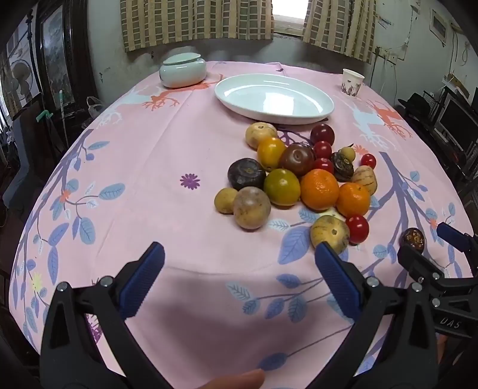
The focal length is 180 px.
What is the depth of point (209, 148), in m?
0.263
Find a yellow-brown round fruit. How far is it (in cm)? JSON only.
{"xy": [224, 197], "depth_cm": 18.9}
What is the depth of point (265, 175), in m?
0.209
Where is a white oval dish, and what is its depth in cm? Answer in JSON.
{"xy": [274, 99], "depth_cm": 36.9}
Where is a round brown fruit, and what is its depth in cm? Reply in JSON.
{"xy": [251, 201], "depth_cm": 16.3}
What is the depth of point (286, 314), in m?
0.128
